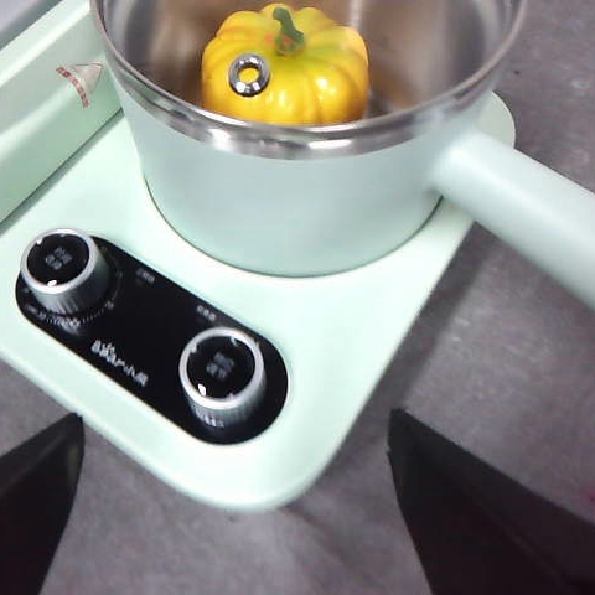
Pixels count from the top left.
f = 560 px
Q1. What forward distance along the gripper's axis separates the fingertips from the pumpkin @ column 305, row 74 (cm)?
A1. The pumpkin @ column 305, row 74 is 15.7 centimetres ahead.

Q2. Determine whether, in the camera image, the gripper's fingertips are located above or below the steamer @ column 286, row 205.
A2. In the camera image, the gripper's fingertips are below the steamer @ column 286, row 205.

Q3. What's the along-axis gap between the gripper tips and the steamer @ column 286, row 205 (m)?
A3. 0.100 metres ahead.

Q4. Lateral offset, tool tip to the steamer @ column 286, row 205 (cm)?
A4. 1.9 centimetres right.

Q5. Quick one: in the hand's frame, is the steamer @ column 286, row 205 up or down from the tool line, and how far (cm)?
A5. Move 2.9 centimetres up.

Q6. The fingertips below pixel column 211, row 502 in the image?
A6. No.

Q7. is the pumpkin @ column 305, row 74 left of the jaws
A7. No

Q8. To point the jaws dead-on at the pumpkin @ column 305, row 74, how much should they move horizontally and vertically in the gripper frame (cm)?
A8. Move 3.0 centimetres right and 7.3 centimetres up.

